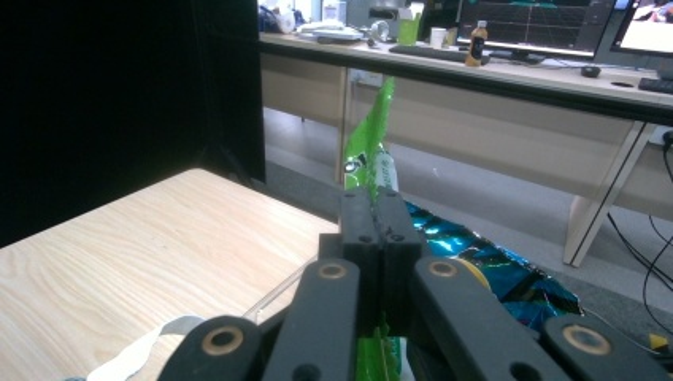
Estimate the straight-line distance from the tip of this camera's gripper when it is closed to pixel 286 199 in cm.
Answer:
171.4

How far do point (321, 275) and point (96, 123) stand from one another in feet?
4.505

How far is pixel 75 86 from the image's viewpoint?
1076 millimetres

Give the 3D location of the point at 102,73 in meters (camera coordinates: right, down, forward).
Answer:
(-0.781, -0.392, 1.144)

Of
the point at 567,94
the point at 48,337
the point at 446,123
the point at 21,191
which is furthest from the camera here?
the point at 446,123

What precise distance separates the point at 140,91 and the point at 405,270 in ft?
4.810

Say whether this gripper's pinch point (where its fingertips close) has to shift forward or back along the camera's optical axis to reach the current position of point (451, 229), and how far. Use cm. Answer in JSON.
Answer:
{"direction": "forward", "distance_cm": 16.0}

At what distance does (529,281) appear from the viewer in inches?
8.97

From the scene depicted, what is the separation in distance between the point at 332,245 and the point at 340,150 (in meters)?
1.796

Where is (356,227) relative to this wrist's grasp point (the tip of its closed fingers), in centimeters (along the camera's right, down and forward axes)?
(-0.4, 0.3, -2.6)

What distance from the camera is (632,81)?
1.248m

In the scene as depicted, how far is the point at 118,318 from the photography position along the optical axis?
41.4 centimetres

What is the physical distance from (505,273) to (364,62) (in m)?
0.953

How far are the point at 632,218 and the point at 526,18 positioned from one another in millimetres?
1208

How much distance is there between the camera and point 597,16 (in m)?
1.355

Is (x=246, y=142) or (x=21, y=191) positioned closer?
(x=21, y=191)

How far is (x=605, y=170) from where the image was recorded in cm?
128.4

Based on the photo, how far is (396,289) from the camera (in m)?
0.080

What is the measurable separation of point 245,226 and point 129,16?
1.065 metres

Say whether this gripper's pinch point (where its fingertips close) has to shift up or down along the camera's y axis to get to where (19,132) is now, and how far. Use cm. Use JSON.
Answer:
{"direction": "up", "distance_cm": 17.3}

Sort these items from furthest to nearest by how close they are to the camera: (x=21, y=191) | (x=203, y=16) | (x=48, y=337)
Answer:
(x=203, y=16) > (x=21, y=191) > (x=48, y=337)

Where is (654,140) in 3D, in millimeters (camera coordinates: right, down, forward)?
(1072, -171, 1154)

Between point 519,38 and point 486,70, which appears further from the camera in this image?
point 519,38

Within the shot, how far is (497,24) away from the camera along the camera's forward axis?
1537 millimetres

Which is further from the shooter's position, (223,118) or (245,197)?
(223,118)

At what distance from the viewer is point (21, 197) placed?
1020mm

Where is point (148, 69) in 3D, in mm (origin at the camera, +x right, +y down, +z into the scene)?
(-705, -460, 1290)
